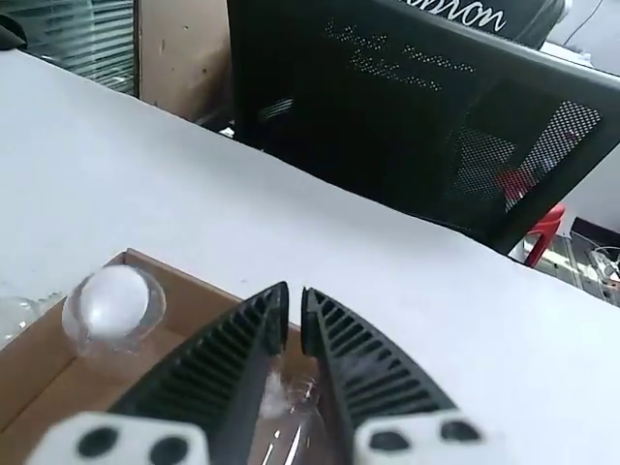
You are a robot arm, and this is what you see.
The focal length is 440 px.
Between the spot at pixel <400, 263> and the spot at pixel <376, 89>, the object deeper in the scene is the spot at pixel <376, 89>.
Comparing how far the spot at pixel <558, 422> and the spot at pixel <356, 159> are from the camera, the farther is the spot at pixel <356, 159>.
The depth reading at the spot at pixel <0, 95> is 16.5 in.
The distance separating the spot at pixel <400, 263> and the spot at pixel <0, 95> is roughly 16.3 in.
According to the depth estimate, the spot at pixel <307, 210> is 16.4 in from the camera.
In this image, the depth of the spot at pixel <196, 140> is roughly 17.8 in.
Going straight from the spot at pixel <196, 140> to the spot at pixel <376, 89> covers 7.7 in.
